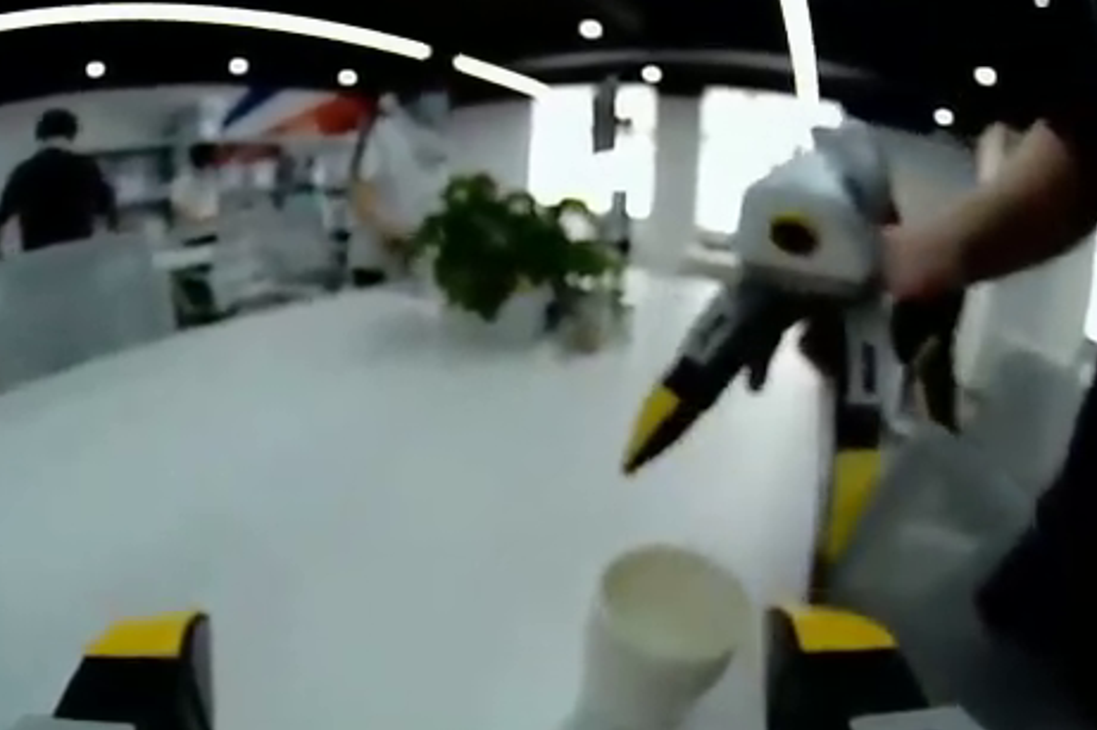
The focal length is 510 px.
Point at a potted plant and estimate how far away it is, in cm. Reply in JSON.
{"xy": [500, 250], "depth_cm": 80.7}
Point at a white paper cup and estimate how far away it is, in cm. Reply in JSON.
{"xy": [669, 624], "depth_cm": 20.0}
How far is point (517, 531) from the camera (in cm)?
42.0
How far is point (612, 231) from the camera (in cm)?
226.6
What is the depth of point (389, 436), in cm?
58.0
